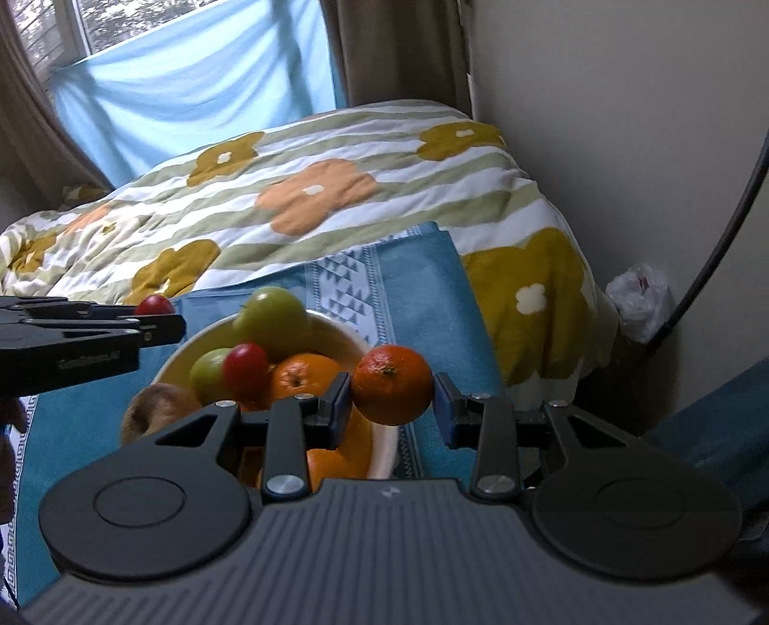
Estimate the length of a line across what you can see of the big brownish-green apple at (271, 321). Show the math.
Actual span ≈ 4.9 cm
Endpoints: (244, 304), (306, 343)
Span in the image = sqrt((306 - 244)^2 + (343 - 304)^2) = 73 px
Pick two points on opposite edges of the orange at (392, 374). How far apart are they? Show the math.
Actual span ≈ 3.0 cm
Endpoints: (392, 345), (392, 425)
Span in the image = 425 - 345 = 80 px
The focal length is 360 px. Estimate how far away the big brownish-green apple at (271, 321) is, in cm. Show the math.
Distance = focal length * actual span / span in the image = 360 * 4.9 / 73 = 24.2 cm
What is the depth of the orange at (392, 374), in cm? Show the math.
Distance = focal length * actual span / span in the image = 360 * 3.0 / 80 = 13.5 cm
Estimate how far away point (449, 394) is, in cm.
11.0
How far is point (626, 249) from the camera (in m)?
0.66
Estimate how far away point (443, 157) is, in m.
0.81
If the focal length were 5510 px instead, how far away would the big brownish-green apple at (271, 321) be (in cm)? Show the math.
Distance = focal length * actual span / span in the image = 5510 * 4.9 / 73 = 369.8 cm
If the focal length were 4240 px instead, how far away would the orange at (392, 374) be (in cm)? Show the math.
Distance = focal length * actual span / span in the image = 4240 * 3.0 / 80 = 159.0 cm
